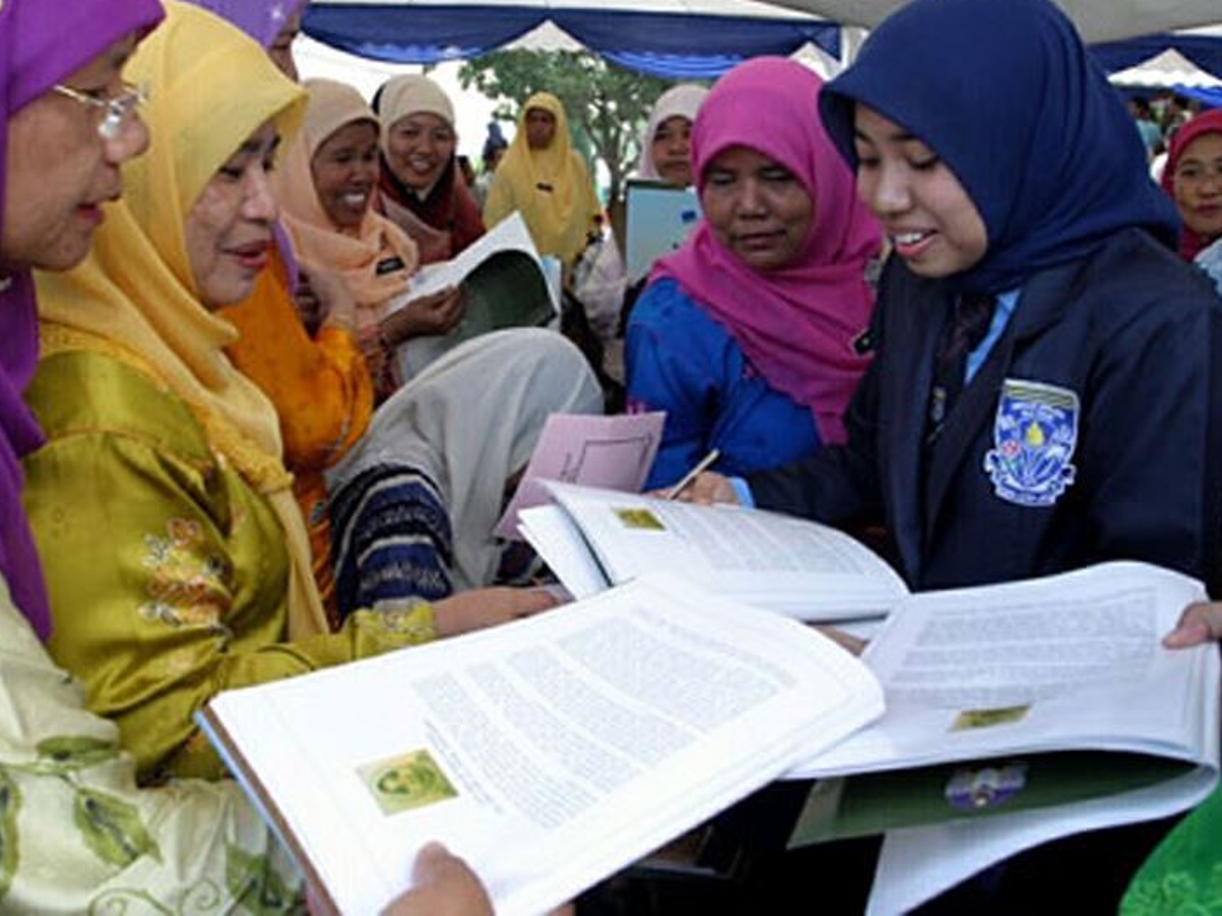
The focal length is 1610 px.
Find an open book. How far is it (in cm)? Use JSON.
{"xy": [708, 553], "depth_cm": 119.3}
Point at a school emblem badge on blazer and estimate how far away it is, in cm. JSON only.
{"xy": [1033, 442], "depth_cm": 125.5}
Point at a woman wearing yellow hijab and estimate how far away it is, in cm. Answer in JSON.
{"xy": [186, 428], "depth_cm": 112.8}
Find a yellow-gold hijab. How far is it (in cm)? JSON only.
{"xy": [157, 266], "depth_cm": 123.4}
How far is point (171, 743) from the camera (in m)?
1.043
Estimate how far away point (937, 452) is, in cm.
131.7
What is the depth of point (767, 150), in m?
1.778
